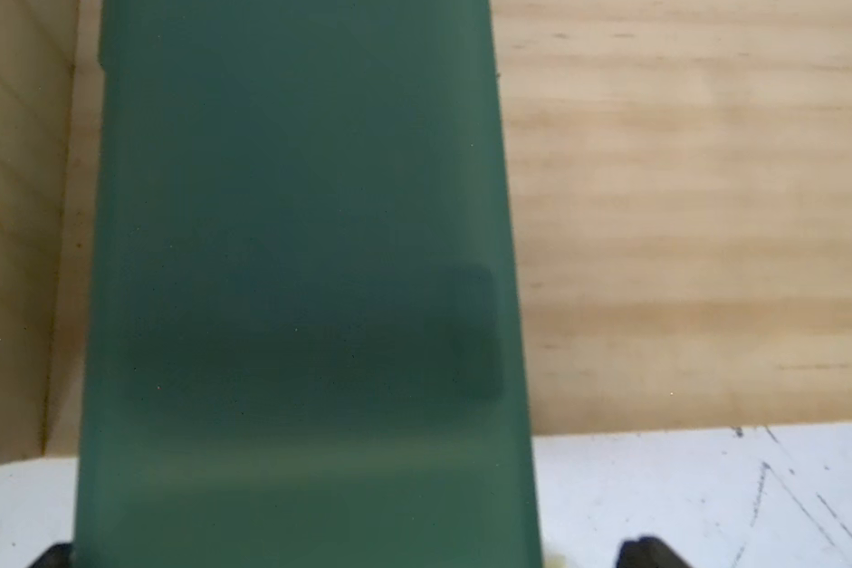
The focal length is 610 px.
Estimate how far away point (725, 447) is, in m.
0.18
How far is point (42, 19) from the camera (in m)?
0.12
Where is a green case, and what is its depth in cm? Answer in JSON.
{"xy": [308, 484], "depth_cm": 9.0}
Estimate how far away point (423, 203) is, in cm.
10.0
